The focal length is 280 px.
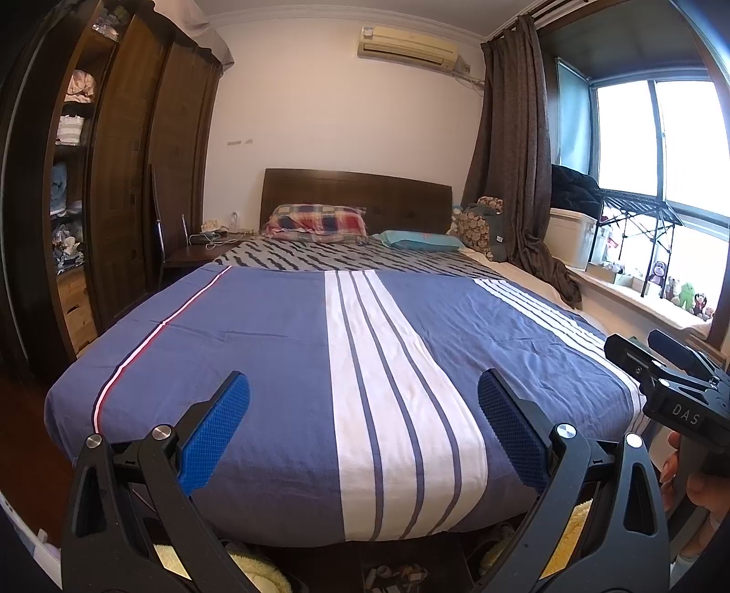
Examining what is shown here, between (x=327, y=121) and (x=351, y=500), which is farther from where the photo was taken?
(x=327, y=121)

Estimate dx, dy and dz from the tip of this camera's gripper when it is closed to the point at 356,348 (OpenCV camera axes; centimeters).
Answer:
(-2.2, 7.3, 42.6)

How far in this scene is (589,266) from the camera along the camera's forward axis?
1214 mm

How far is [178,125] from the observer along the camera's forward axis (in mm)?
1330

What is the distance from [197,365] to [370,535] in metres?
0.405

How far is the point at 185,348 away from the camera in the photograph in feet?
1.505

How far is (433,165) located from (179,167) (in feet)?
6.434

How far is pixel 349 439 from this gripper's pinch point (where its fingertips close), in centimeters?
24.7

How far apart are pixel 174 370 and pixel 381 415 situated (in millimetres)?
357

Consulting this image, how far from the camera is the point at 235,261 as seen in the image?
113.6cm

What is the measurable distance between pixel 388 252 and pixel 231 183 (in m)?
1.416

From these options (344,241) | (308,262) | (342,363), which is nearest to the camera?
(342,363)

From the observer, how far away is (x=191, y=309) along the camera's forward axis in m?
0.624

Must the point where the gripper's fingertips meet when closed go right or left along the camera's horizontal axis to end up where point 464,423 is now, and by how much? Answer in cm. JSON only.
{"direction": "right", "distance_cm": 14.0}

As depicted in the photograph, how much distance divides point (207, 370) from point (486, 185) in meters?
2.307

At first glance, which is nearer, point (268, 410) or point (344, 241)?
point (268, 410)

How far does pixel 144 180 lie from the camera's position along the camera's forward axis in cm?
114.7

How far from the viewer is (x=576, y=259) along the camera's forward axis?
4.093 feet

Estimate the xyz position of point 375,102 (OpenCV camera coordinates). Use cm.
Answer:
(6.4, -153.9, 187.6)

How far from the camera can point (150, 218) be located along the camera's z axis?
4.126ft

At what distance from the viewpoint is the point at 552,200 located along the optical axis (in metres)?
1.392

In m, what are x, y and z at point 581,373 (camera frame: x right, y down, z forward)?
(0.483, 0.178, 0.483)

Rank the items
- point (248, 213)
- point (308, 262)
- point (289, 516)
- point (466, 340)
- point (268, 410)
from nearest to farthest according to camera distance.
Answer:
point (289, 516), point (268, 410), point (466, 340), point (308, 262), point (248, 213)

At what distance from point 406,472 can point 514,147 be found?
1939 millimetres

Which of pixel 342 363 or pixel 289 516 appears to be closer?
pixel 289 516

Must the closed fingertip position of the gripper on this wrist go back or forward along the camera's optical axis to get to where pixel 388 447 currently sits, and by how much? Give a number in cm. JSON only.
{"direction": "forward", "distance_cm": 18.9}

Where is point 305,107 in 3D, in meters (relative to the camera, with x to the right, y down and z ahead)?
(-0.483, -1.472, 1.829)
